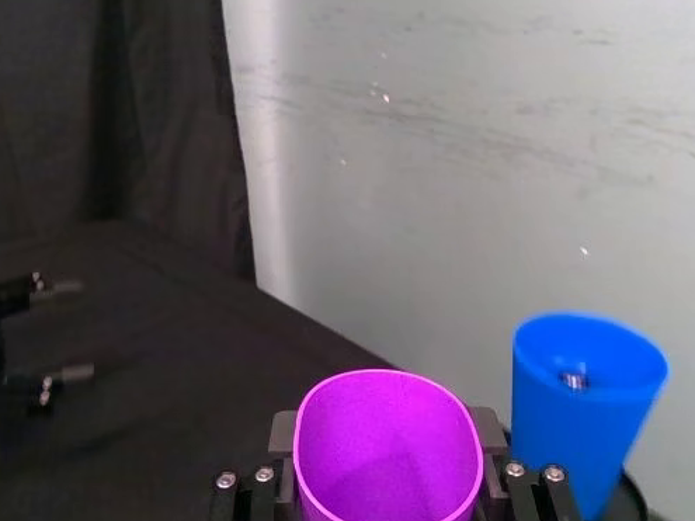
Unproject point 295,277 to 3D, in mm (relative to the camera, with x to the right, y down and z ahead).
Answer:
(-103, 33, 1101)

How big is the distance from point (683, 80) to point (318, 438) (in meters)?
0.556

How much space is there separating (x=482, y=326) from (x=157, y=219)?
0.557m

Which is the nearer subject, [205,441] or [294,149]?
[205,441]

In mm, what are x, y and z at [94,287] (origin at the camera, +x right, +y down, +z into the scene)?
(-298, 31, 649)

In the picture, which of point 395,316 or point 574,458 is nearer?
point 574,458

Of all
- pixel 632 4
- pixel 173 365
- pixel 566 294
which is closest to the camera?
pixel 173 365

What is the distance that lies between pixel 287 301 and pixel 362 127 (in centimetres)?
44.4

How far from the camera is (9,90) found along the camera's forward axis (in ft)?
2.333

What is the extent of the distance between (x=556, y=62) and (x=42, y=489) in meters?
0.634

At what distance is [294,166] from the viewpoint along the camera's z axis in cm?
99.4

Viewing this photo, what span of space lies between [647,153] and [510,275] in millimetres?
236

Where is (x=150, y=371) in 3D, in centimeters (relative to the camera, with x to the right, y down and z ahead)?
(-18.0, 10.2, 50.5)

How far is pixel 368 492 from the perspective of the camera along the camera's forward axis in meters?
0.173

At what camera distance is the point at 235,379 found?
49.8 centimetres

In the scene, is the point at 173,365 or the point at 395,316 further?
the point at 395,316

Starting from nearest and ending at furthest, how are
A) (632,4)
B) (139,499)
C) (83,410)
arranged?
1. (139,499)
2. (83,410)
3. (632,4)

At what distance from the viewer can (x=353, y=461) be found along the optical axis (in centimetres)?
17.0

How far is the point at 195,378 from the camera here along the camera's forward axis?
49.8 centimetres

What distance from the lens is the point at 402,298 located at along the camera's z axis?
909 mm

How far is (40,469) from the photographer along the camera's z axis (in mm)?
397

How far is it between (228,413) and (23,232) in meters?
0.522

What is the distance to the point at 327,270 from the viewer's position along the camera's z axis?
1022mm
